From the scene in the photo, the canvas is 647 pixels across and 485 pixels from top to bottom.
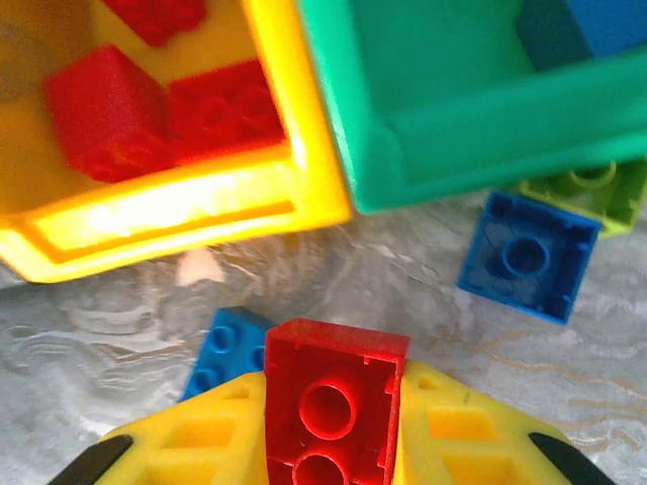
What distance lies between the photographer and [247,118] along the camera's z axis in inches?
5.44

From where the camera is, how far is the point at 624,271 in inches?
5.10

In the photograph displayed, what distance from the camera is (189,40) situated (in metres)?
0.173

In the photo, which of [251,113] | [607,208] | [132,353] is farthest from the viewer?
[132,353]

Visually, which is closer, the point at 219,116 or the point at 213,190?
the point at 213,190

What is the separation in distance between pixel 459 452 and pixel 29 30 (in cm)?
19.9

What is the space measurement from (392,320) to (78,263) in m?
0.112

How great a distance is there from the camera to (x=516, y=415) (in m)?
0.068

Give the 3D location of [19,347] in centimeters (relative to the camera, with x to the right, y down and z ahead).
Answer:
(-14.1, 4.8, 18.1)

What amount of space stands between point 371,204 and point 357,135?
0.076 feet

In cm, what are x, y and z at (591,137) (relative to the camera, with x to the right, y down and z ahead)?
(6.9, -2.7, 10.1)

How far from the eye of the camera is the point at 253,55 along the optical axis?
0.165 meters

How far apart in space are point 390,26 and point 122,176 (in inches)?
4.72

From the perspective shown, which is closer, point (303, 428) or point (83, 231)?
point (303, 428)

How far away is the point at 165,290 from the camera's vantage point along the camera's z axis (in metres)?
0.167

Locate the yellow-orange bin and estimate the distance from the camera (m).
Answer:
(172, 227), 0.127 m

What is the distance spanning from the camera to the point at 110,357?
6.66 inches

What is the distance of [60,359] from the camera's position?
0.574 ft
